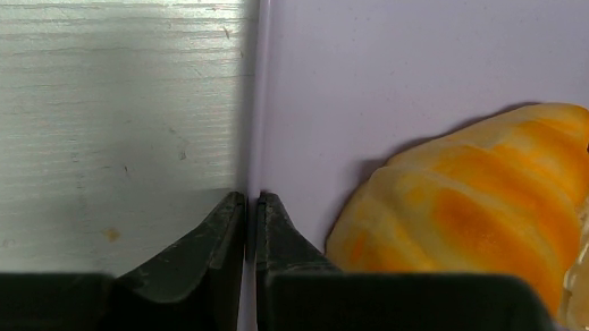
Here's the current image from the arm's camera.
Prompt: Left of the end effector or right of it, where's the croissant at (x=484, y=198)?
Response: right

